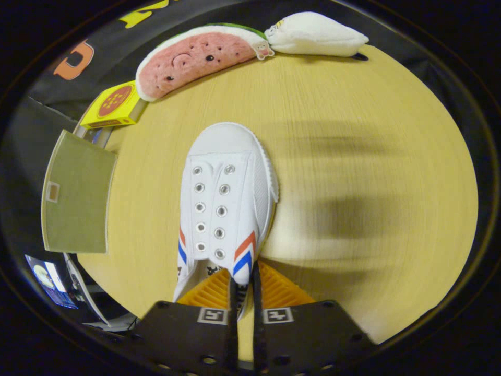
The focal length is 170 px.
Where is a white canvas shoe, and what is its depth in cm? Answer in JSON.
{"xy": [229, 194], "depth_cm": 13.1}
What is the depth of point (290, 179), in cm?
16.2
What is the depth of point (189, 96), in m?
0.258
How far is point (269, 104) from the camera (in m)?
0.196
